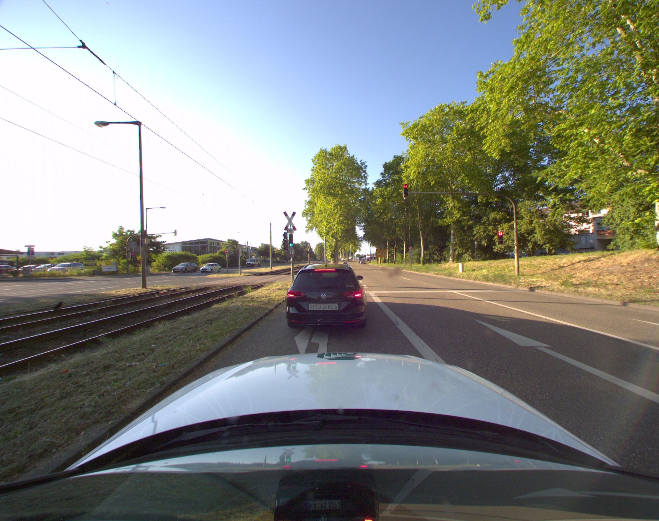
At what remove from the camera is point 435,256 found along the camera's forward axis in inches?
1979

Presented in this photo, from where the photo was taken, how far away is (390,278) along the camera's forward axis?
19557mm

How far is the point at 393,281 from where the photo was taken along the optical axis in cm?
1681

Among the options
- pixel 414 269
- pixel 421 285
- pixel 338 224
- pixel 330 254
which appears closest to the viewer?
pixel 421 285

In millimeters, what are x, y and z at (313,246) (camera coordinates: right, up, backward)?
(-2392, 1387, -28272)

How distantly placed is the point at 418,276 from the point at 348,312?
18.5 m

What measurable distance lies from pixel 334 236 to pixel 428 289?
30105mm

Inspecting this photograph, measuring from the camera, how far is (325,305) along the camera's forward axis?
16.1 ft

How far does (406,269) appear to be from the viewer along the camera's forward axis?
34075mm

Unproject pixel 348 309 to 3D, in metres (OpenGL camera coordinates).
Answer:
(0.28, -0.96, -4.79)

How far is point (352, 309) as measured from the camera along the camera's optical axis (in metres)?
4.91

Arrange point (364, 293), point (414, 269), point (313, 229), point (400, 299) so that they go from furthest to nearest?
point (313, 229) > point (414, 269) > point (400, 299) > point (364, 293)

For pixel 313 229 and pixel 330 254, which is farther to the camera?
pixel 313 229

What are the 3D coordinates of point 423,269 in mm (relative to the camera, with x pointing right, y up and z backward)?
(10333, -1199, -28554)

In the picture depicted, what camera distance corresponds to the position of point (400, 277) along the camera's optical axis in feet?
69.4

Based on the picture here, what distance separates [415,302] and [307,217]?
181ft

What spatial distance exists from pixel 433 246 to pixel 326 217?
24.2 metres

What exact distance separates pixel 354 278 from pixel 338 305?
0.66 meters

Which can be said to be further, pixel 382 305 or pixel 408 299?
pixel 408 299

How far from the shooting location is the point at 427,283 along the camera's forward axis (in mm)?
15851

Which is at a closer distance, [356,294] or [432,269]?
[356,294]

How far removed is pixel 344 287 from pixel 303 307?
0.94 metres

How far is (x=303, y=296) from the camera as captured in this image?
4.87 metres
